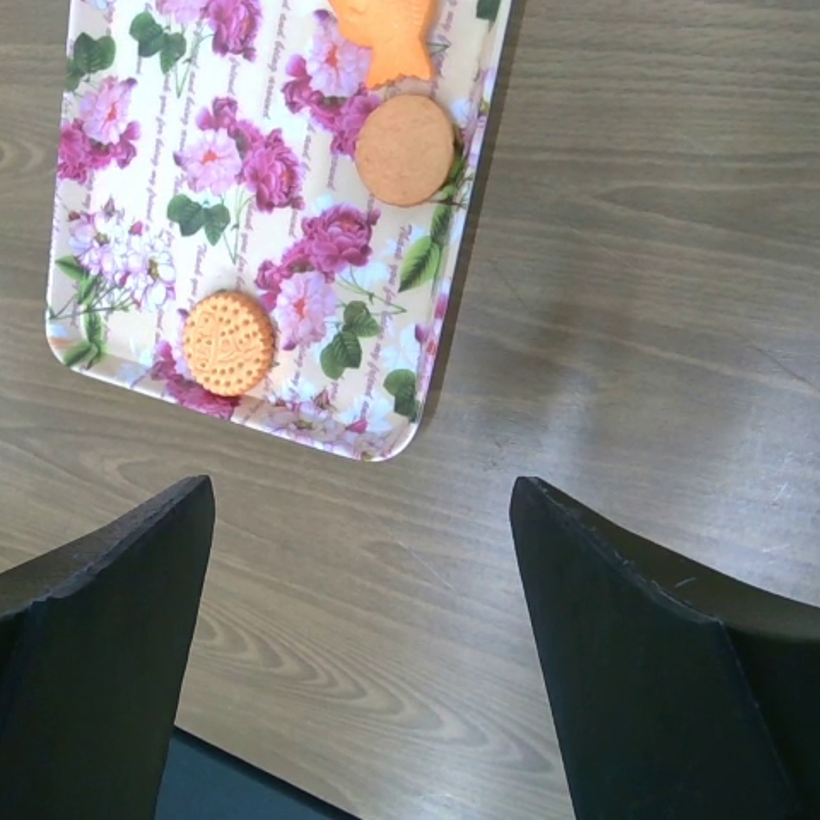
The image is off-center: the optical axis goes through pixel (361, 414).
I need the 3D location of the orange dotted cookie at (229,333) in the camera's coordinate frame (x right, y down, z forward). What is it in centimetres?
(-6.1, -3.7, 31.1)
